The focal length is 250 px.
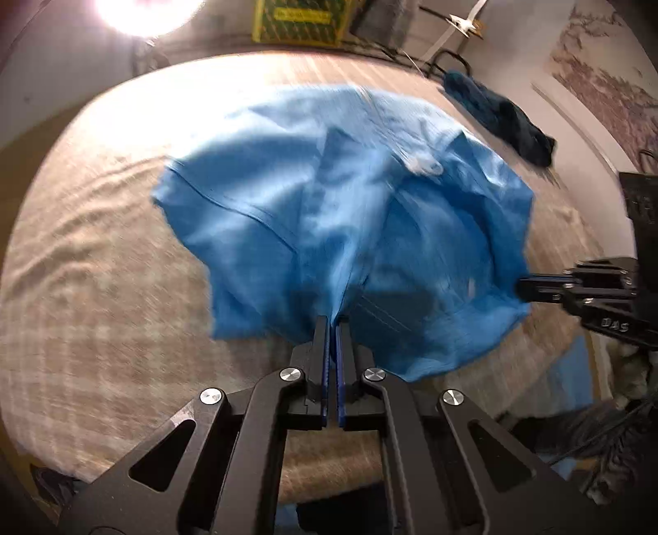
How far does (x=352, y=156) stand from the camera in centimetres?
16.5

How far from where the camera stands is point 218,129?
0.158 m

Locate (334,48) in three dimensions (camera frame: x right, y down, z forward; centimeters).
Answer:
(1.5, -84.5, 76.2)

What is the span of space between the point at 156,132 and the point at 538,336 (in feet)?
1.542

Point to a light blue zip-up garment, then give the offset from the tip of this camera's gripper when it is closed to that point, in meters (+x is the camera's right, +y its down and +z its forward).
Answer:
(312, 205), offset (-0.010, -0.066, 0.015)

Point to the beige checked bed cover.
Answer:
[95, 312]

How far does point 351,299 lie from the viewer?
122mm

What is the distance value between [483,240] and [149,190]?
294 millimetres

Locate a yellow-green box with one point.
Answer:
(296, 20)

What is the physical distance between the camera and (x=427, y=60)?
3.675ft

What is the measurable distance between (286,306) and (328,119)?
147 millimetres

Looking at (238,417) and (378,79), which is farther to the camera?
(378,79)

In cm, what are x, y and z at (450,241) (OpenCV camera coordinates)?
(8.0, -1.2, 15.5)

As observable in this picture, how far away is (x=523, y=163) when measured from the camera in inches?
15.13

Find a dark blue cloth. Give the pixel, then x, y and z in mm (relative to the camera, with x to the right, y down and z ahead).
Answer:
(498, 117), at (346, -294, 379)

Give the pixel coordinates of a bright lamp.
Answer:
(144, 12)

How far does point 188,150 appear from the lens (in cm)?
14.3

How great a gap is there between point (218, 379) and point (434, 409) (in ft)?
0.403

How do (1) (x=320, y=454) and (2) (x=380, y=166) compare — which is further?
(2) (x=380, y=166)

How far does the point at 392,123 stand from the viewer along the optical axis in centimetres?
19.7

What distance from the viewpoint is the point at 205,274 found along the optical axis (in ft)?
0.528

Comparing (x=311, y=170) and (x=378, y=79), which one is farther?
(x=378, y=79)
